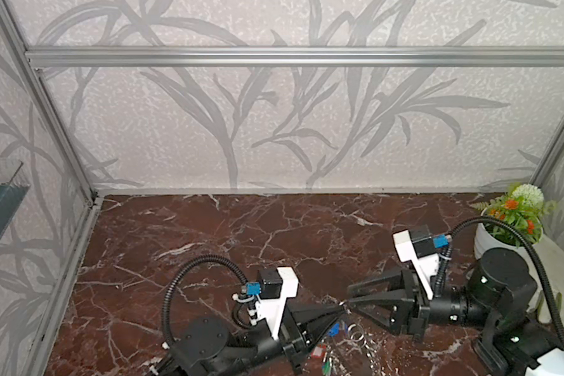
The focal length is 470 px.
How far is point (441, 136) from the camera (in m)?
1.159
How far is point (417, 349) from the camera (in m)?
0.958
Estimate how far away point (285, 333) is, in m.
0.608
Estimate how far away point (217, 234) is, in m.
1.161
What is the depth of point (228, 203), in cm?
122.9
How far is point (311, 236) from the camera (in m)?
1.155
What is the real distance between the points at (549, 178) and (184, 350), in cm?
107.3
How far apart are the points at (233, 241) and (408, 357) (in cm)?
48.5
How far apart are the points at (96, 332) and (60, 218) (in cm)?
34.1
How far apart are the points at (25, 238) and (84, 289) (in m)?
0.163
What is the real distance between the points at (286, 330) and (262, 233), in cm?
57.2
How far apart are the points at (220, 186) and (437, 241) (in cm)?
79.8
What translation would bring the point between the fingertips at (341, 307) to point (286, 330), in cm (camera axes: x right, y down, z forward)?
-7.7, 2.1, -5.2
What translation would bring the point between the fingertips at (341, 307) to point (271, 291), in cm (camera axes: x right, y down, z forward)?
-9.6, -3.2, -7.8
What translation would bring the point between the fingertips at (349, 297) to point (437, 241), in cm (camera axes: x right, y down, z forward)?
10.3, -7.9, -6.5
